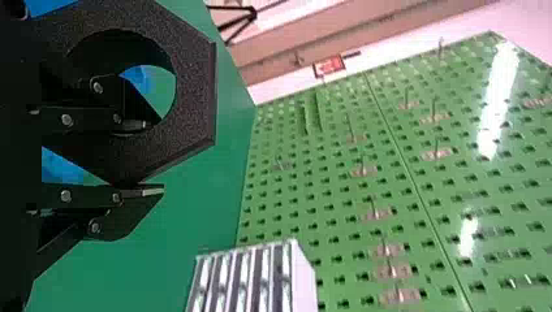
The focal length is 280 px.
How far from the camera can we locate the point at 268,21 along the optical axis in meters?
2.487

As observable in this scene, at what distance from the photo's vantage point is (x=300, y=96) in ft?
4.028

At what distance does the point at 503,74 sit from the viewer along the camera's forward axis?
881mm

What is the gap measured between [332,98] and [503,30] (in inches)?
35.66

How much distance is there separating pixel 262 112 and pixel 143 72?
83.8cm

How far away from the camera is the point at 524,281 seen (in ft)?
1.623

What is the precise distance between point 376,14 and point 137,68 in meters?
1.826

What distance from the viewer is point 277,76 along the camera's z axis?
5.600ft

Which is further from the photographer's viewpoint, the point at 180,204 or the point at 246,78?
the point at 246,78

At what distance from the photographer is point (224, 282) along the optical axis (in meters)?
0.523

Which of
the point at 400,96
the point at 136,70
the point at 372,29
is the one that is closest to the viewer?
the point at 136,70

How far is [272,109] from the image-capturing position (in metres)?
1.230

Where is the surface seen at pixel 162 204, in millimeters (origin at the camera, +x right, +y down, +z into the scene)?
(-224, 90, 544)

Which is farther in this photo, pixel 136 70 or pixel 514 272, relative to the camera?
pixel 514 272

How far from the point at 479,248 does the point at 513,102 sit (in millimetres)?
490

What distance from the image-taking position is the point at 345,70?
146.9 centimetres

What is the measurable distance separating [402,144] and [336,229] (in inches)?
13.04

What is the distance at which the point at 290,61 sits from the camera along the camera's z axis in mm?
1782

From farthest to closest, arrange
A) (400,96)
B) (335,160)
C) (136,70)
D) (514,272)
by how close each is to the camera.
(400,96), (335,160), (514,272), (136,70)

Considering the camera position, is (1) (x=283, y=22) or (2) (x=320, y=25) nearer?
(2) (x=320, y=25)

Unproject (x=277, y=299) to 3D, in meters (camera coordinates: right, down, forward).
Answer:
(0.001, 0.239, 0.474)

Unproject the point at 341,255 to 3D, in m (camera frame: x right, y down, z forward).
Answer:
(0.148, 0.224, 0.647)

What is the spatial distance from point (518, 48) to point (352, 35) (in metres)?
0.983
